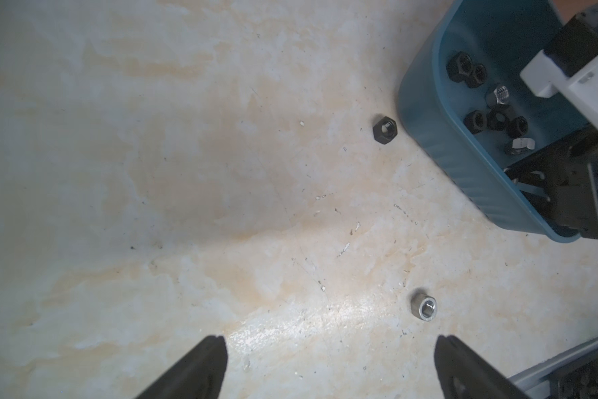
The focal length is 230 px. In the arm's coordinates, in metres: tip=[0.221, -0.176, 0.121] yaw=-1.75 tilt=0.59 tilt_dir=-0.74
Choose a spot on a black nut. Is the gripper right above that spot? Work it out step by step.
Black nut: pixel (460, 63)
Where the gripper would land: (281, 276)
Error right in the image ≈ 0.193 m
Error up in the image ≈ 0.206 m
Image right, in the arm's axes = (cos(yaw), sin(yaw)) = (cos(-1.75), sin(-1.75)) = (-0.178, -0.984)
Image up, in the arm's axes = (-sin(yaw), cos(yaw)) = (0.984, -0.178)
Move = error right × image right + error up × image up = 0.193 × (-0.178, -0.984) + 0.206 × (0.984, -0.178) = (0.168, -0.227) m
New position = tip + move = (0.221, -0.176) + (0.168, -0.227) = (0.389, -0.403) m
Distance to move = √(0.168² + (-0.227)²) = 0.282 m
Lined up (within 0.02 m)? 0.282 ≥ 0.02, so no
